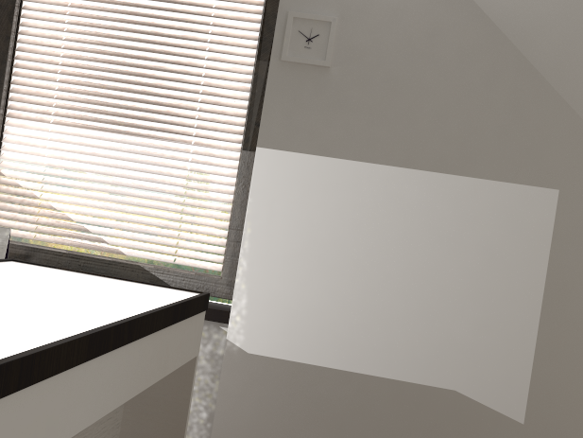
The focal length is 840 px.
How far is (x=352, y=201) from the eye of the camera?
306 centimetres

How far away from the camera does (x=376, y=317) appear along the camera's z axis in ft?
9.99

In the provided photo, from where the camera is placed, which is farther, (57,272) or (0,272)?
(57,272)

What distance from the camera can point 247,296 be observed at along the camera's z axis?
3.10 metres

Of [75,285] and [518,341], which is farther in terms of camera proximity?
[518,341]

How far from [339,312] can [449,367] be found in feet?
1.44

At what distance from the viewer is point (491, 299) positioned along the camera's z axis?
3.00 metres

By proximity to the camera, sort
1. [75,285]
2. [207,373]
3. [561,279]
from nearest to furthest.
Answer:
[75,285], [561,279], [207,373]

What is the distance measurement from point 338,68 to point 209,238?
2.91 ft

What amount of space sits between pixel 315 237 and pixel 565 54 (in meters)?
1.10

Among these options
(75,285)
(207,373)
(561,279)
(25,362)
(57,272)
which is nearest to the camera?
(25,362)

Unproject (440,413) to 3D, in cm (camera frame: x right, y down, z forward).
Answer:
(54, 70, 301)

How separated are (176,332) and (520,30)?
1.67m

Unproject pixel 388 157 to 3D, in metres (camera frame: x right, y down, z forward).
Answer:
(0.35, -0.22, 3.05)

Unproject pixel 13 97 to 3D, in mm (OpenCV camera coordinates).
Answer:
(-1173, -510, 3538)

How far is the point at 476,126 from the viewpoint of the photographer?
3.02 m

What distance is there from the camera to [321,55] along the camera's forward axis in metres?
3.07

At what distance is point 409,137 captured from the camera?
3.04 meters

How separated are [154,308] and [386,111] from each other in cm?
138

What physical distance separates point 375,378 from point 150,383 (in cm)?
120

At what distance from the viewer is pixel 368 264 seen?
305cm

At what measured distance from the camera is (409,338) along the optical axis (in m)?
3.03

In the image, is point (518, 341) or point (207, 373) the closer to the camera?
point (518, 341)
